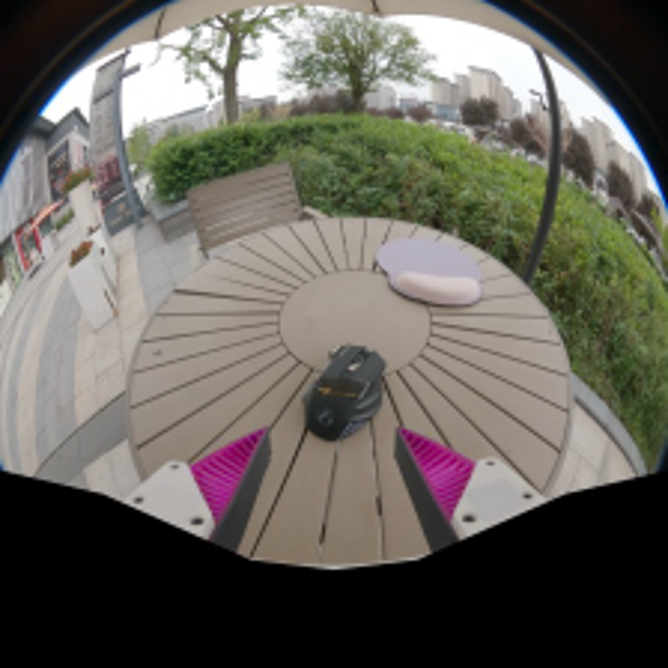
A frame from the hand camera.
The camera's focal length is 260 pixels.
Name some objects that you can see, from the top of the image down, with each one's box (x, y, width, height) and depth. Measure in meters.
- brown wooden chair: [188, 164, 128, 95], 0.956 m
- purple mouse pad: [376, 239, 104, 47], 0.539 m
- black computer mouse: [304, 346, 81, 95], 0.277 m

